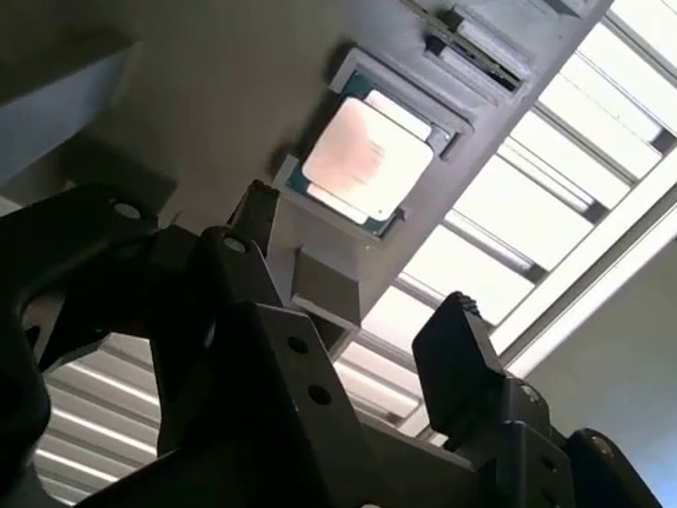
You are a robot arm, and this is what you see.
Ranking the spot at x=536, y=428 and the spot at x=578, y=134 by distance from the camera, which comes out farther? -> the spot at x=578, y=134
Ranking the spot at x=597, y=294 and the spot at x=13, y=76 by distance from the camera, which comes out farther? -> the spot at x=597, y=294
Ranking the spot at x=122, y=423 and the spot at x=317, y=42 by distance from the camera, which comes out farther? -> the spot at x=122, y=423
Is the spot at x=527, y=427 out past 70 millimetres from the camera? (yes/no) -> yes
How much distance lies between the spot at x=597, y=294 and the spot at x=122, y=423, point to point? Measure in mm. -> approx. 273 millimetres
